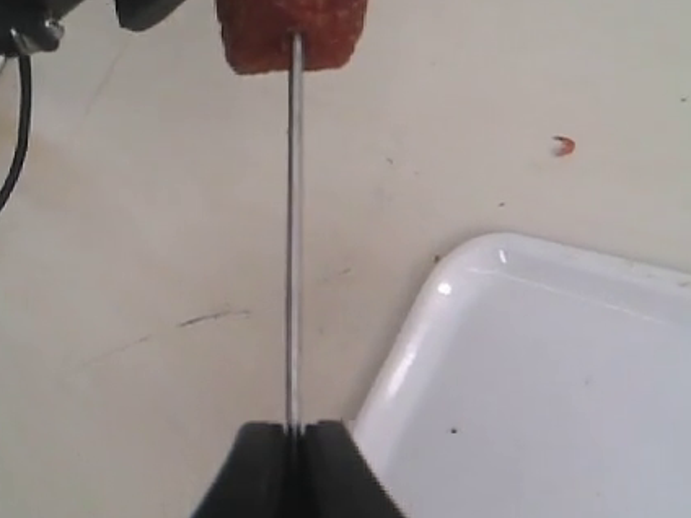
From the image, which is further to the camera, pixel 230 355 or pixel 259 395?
pixel 230 355

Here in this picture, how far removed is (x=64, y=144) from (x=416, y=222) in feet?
1.540

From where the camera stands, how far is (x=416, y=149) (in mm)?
375

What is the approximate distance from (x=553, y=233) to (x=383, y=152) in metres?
0.113

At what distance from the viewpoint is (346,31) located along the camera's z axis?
0.121 metres

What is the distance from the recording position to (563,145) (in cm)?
31.6

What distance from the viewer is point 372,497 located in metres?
0.093

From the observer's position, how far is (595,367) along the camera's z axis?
26.6cm

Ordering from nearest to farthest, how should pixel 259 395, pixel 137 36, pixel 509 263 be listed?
1. pixel 509 263
2. pixel 259 395
3. pixel 137 36

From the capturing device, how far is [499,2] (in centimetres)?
37.8

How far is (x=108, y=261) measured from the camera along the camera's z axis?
55.0 cm

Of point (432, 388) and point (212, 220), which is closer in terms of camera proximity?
point (432, 388)

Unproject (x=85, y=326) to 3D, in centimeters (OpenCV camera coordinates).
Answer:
(-17.6, 4.6, 53.5)

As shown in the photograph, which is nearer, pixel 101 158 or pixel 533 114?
pixel 533 114

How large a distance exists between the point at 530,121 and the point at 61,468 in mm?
339

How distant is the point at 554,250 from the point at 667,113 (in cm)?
6.1

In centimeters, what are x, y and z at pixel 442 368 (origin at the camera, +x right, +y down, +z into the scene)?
(3.6, 4.2, 30.8)

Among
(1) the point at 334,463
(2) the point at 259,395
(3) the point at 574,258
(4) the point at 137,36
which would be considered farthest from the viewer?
(4) the point at 137,36

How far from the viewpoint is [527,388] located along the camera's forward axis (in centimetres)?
28.0

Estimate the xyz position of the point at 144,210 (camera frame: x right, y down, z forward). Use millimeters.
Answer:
(-139, -33, 545)

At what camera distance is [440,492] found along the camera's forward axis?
0.936 feet

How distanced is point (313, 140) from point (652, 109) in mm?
189

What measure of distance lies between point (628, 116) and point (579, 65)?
1.50 inches
